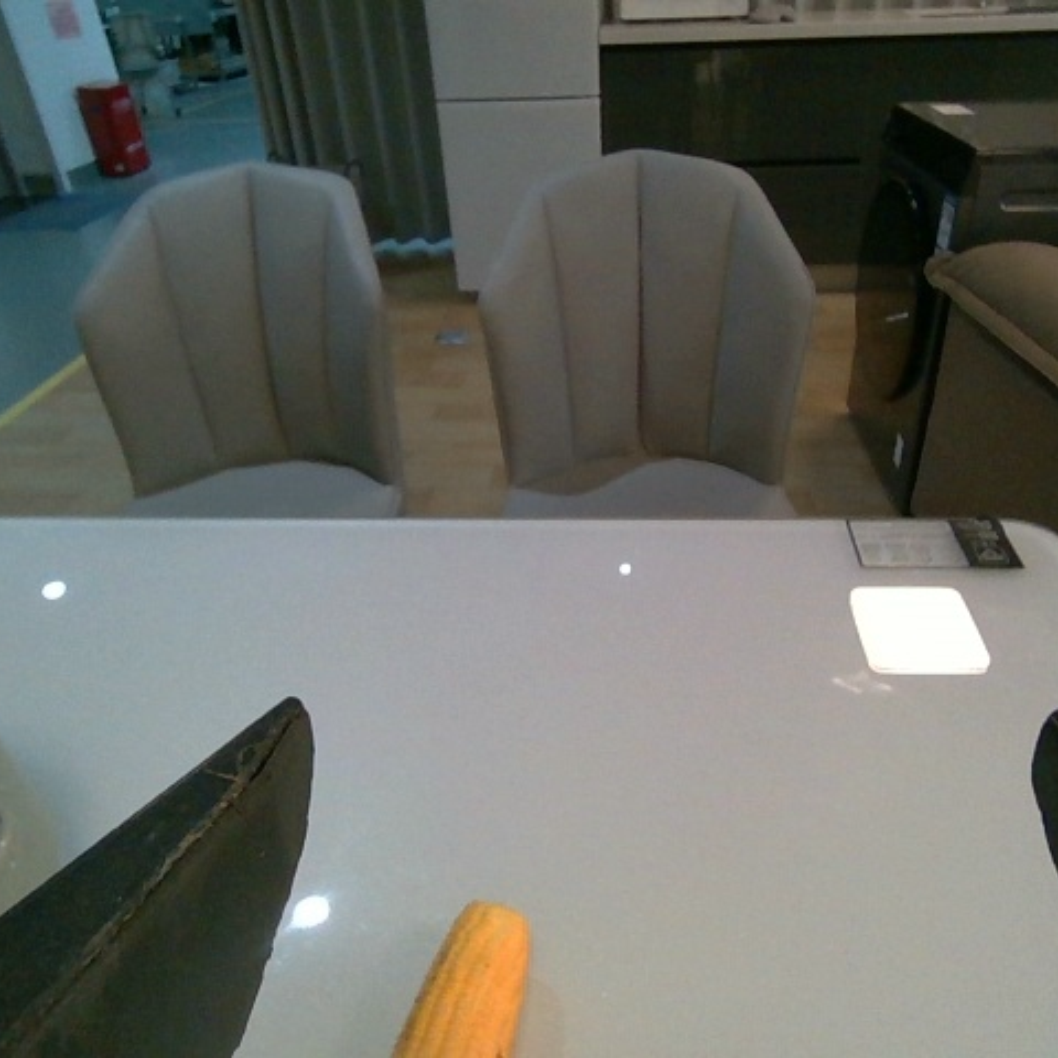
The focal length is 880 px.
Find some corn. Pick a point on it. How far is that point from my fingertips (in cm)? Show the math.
Where the fingertips would meet: pixel (669, 736), depth ~ 10.0 cm
Corn: pixel (463, 1015), depth ~ 36.6 cm
Ahead = object depth - fingertip depth = 36.6 - 10.0 = 26.6 cm
Right of the fingertips ~ -6.5 cm
Down from the fingertips ~ 17.7 cm
Total distance = sqrt(ahead**2 + right**2 + down**2) = sqrt(26.6**2 + (-6.5)**2 + 17.7**2) = 32.6 cm
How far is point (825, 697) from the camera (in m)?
0.62
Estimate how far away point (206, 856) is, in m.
0.08
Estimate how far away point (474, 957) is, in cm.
39.3
